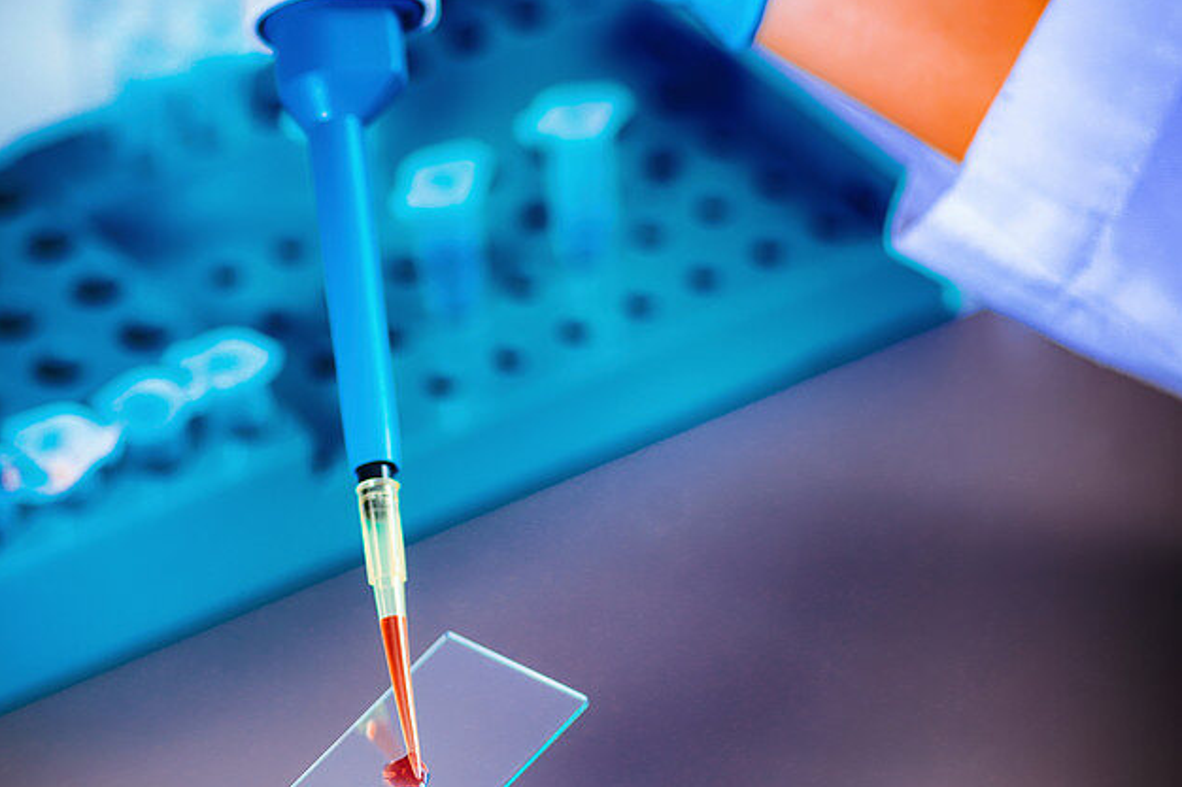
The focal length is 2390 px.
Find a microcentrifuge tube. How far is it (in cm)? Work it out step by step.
Location: (578, 163)
Endpoints: (573, 85), (584, 265)
Span in pixels = √((584 − 573)² + (265 − 85)²) = 180 px
Actual span ≈ 3.4 cm
Depth = focal length × actual span ÷ span in pixels = 2390 × 3.4 ÷ 180 = 45.1 cm
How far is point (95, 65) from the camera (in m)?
0.456
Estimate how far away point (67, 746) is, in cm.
37.3
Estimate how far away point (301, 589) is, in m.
0.391
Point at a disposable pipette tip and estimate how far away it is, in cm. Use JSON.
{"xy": [393, 612], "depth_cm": 33.0}
